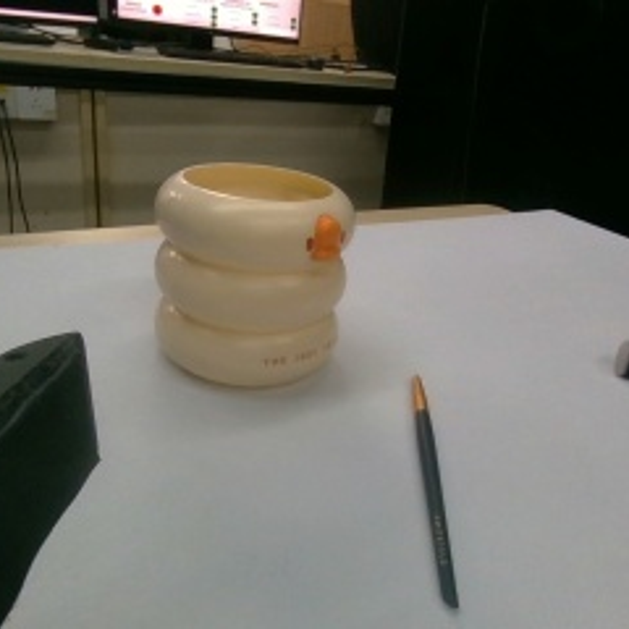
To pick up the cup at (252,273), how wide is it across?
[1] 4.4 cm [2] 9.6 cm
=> 2
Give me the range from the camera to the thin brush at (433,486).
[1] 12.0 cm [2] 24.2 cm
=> 2
